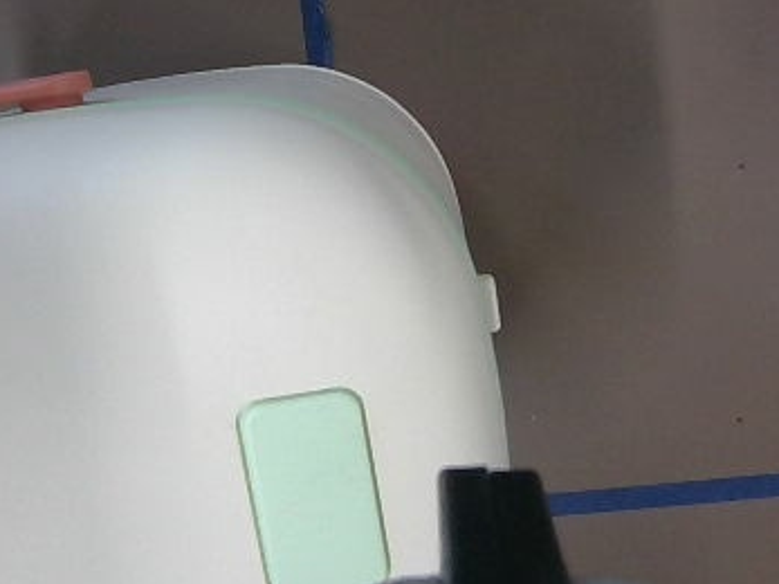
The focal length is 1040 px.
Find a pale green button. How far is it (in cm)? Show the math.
Pixel: (304, 443)
Opposite edges: (255, 505), (375, 485)
Apparent size = sqrt((375 - 255)^2 + (505 - 485)^2) = 122 px
Physical size ≈ 2.5 cm
Distance = focal length * physical size / apparent size = 1040 * 2.5 / 122 = 21.3 cm
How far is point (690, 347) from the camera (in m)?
0.396
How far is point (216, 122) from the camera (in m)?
0.215
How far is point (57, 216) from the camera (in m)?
0.204
